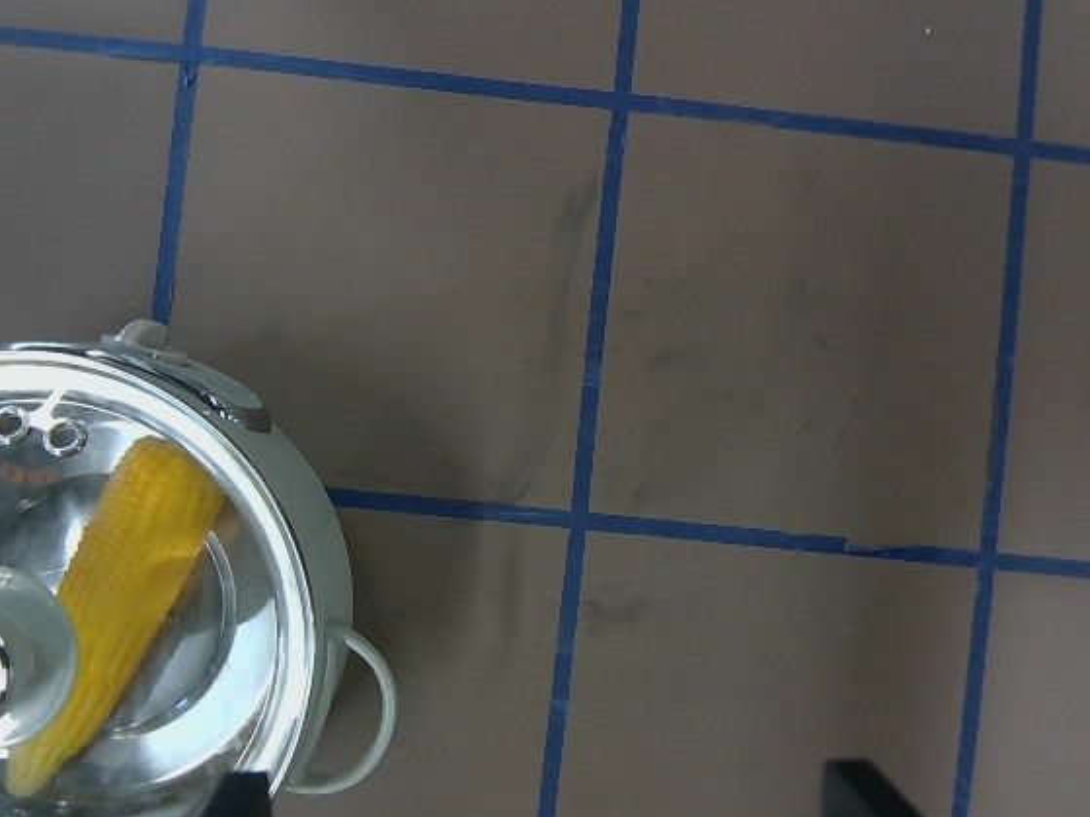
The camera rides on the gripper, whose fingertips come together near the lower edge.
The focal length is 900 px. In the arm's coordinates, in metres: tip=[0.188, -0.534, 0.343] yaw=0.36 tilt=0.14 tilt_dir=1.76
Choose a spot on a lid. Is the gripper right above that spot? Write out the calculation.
Lid: at (6, 470)
Going straight down, the gripper lands at: (482, 585)
Error right in the picture: about -0.226 m
Error up in the picture: about 0.065 m
Picture right, in the arm's axes = (cos(yaw), sin(yaw)) = (cos(0.36), sin(0.36)) = (0.936, 0.352)
Picture up, in the arm's axes = (-sin(yaw), cos(yaw)) = (-0.352, 0.936)
Move = error right * picture right + error up * picture up = -0.226 * (0.936, 0.352) + 0.065 * (-0.352, 0.936) = (-0.234, -0.019) m
New position = tip + move = (0.188, -0.534) + (-0.234, -0.019) = (-0.046, -0.553) m
Distance to move = sqrt((-0.234)^2 + (-0.019)^2) = 0.235 m
Lined up (within 0.02 m)? 0.235 >= 0.02, so no
